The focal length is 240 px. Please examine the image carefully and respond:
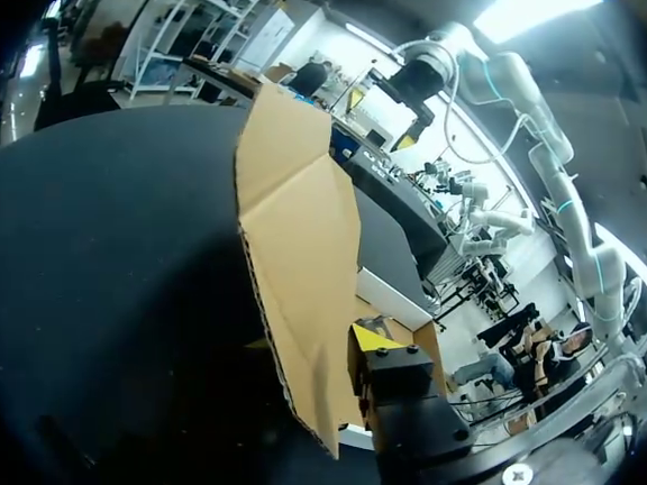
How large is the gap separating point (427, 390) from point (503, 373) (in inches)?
76.05

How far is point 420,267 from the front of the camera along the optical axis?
132.2cm

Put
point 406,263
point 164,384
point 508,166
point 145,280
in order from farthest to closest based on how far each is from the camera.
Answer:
1. point 508,166
2. point 406,263
3. point 145,280
4. point 164,384

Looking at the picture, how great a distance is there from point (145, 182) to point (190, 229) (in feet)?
0.292

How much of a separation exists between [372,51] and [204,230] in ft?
15.847

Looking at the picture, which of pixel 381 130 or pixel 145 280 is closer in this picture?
pixel 145 280

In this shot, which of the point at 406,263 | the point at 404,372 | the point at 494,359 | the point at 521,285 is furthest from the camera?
the point at 521,285

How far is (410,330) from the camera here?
33.0 cm

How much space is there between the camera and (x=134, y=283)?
0.138m

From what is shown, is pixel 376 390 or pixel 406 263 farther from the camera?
pixel 406 263

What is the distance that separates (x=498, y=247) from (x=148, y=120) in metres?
1.972

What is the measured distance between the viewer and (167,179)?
0.785 ft

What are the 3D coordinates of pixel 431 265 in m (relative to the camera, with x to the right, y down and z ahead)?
(0.644, 0.136, 1.303)

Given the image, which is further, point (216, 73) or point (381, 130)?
point (381, 130)

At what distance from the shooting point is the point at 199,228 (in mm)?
225

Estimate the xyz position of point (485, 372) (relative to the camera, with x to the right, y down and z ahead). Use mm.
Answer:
(1247, 994, 1296)

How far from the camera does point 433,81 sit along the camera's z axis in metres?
0.270

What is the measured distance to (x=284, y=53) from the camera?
10.567ft

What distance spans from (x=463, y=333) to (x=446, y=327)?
47.7 centimetres

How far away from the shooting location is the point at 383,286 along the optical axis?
30.6 centimetres

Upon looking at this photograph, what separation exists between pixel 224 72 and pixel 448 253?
2.166 m

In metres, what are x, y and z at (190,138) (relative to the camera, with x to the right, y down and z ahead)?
(-0.230, -0.180, 0.334)

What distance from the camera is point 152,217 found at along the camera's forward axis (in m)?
0.190
